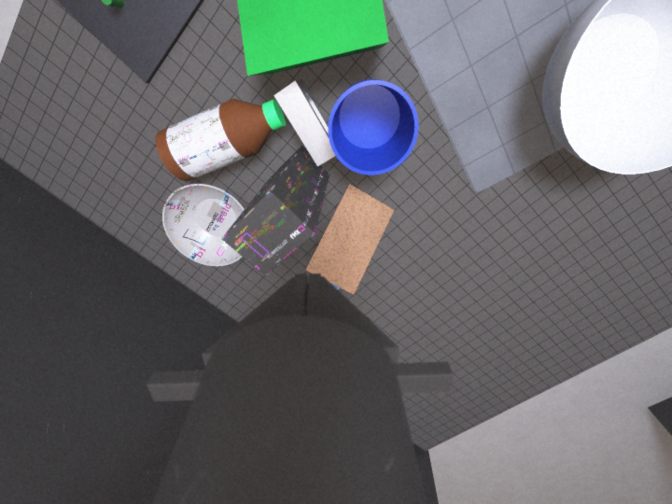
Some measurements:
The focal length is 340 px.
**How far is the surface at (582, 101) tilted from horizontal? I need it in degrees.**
0

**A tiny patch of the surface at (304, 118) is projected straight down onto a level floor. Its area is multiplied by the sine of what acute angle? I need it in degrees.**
90

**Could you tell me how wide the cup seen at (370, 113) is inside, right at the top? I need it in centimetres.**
8

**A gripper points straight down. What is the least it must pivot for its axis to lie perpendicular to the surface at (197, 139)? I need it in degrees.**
15

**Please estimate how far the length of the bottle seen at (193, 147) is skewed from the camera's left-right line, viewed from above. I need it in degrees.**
21

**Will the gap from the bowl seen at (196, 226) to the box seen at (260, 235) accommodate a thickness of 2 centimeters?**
yep

